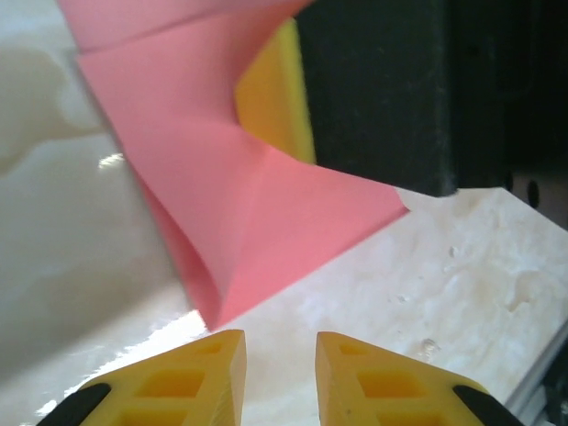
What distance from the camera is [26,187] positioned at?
0.307 feet

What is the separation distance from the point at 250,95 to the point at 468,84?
0.194 ft

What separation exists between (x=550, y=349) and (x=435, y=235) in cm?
20.9

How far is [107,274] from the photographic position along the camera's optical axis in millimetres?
107

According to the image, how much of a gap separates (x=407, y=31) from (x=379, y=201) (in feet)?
0.338

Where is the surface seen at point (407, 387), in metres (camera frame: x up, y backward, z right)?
(-0.034, -0.070, 0.024)

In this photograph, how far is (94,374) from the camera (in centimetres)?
10.8

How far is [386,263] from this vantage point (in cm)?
17.6

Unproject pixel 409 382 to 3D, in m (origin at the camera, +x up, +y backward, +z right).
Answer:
(-0.032, -0.069, 0.024)

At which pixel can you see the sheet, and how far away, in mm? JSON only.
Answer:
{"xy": [257, 204], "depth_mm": 133}

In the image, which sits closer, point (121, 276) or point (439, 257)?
point (121, 276)

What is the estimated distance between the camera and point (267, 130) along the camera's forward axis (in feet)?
0.341

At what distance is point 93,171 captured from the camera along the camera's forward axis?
10.2 centimetres

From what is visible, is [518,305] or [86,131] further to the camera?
[518,305]

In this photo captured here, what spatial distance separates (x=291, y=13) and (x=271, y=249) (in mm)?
87

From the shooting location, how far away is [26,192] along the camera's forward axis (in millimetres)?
94

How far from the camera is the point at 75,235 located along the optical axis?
3.99 inches

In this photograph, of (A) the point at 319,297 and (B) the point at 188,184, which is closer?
(B) the point at 188,184
